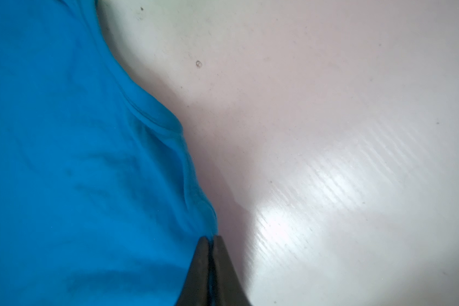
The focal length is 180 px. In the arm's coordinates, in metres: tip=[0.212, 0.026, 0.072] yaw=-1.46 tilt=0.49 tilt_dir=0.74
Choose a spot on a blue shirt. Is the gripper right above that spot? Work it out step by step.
Blue shirt: at (56, 148)
Spot straight below the gripper: (228, 200)
Gap right in the picture: about -0.150 m
Gap up in the picture: about 0.040 m
Picture right, in the arm's axes = (cos(yaw), sin(yaw)) = (cos(-1.46), sin(-1.46)) = (0.111, -0.994)
Picture up, in the arm's axes = (-sin(yaw), cos(yaw)) = (0.994, 0.111)
Move = gap right * picture right + gap up * picture up = -0.150 * (0.111, -0.994) + 0.040 * (0.994, 0.111) = (0.023, 0.154) m
New position = tip + move = (0.212, 0.026) + (0.023, 0.154) = (0.235, 0.180) m
Length of the move = sqrt(0.023^2 + 0.154^2) = 0.156 m
Lined up (within 0.02 m)? 0.156 >= 0.02, so no
